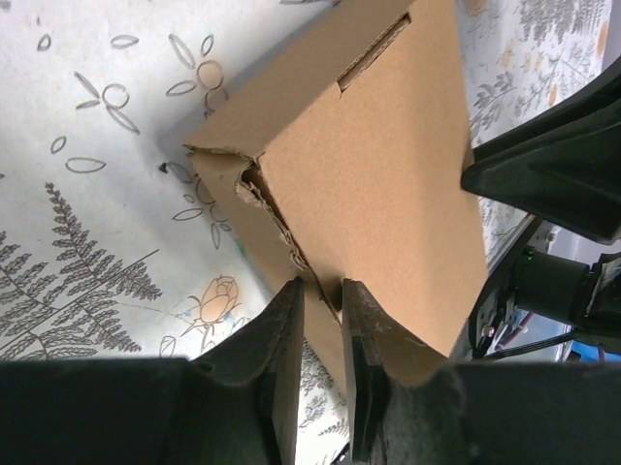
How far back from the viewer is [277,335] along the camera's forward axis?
0.301ft

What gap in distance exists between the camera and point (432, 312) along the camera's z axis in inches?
8.60

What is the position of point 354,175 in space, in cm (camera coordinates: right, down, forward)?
(1.5, -1.9, 14.1)

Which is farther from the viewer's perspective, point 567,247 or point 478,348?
point 567,247

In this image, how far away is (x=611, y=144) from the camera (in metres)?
0.184

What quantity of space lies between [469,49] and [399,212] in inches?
5.93

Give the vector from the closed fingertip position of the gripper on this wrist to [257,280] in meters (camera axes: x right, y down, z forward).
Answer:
(-0.028, 0.000, 0.026)

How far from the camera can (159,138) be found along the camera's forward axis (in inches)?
5.15

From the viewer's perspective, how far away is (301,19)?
159 mm

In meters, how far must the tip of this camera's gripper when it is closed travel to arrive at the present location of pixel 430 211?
0.073

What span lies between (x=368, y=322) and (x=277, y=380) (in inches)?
1.37

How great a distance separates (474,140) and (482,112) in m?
0.021

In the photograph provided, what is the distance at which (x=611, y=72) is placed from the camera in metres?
0.200

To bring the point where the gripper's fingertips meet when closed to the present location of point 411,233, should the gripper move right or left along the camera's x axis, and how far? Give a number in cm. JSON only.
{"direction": "right", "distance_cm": 3.8}

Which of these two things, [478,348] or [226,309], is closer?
[226,309]

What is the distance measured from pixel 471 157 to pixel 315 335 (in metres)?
0.129

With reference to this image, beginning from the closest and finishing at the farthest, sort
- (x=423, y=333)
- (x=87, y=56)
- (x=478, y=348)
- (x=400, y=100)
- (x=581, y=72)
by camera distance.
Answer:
1. (x=87, y=56)
2. (x=400, y=100)
3. (x=423, y=333)
4. (x=478, y=348)
5. (x=581, y=72)

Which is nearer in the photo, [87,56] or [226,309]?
[87,56]

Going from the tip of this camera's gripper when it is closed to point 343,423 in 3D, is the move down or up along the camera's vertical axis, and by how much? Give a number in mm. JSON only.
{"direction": "down", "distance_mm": 98}

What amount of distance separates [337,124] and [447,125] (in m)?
0.083

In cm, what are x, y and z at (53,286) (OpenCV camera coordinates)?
(-7.1, 1.5, 11.9)

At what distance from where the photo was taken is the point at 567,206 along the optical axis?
0.207 m

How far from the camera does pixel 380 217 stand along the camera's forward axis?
0.523 feet

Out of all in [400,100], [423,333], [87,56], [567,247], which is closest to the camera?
[87,56]

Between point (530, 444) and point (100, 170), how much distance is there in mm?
123

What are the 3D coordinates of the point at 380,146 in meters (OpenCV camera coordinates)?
(0.026, -0.031, 0.150)

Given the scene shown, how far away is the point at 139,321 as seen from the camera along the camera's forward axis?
14.1cm
